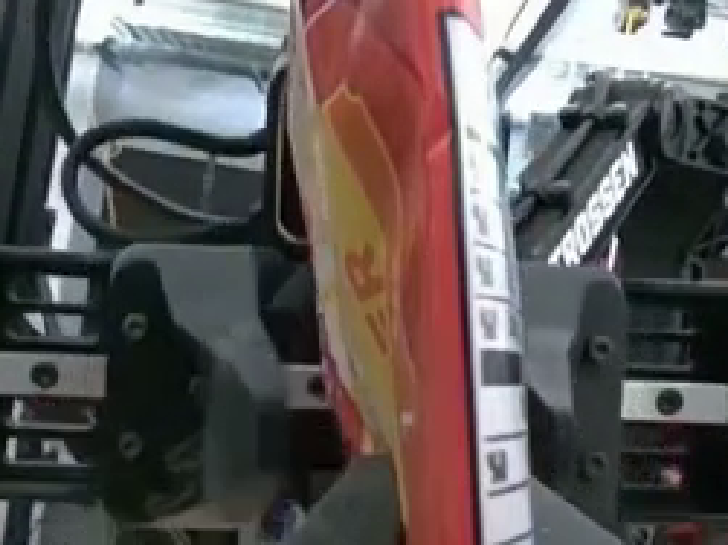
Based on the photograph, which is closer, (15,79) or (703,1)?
(15,79)

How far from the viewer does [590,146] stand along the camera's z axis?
447mm

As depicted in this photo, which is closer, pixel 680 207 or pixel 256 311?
pixel 256 311

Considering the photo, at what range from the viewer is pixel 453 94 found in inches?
2.96

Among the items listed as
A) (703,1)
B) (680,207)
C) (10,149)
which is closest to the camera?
(10,149)

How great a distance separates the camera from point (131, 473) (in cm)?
19.0

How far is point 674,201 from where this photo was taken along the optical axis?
0.517 meters

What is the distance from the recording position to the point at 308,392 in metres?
0.195

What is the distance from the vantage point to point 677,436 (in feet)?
0.732

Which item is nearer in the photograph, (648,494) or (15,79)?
(648,494)

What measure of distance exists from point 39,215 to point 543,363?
1.141 ft

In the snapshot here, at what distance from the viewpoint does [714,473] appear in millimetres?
219

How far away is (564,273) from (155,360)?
8.9 cm

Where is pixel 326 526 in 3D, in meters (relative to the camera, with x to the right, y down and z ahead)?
(-0.003, 0.023, 0.083)

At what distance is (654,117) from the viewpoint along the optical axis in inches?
18.77

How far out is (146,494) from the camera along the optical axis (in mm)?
189

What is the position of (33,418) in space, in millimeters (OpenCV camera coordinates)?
(-71, 32, 198)

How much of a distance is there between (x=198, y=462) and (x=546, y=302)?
80 millimetres

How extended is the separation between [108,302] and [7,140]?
0.315 metres

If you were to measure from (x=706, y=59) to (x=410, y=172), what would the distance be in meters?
4.663

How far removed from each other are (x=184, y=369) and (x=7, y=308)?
0.047m

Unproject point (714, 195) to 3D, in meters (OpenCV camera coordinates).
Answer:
(0.191, -0.041, 0.525)

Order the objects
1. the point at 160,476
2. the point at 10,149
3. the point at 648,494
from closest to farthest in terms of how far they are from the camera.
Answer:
the point at 160,476 < the point at 648,494 < the point at 10,149
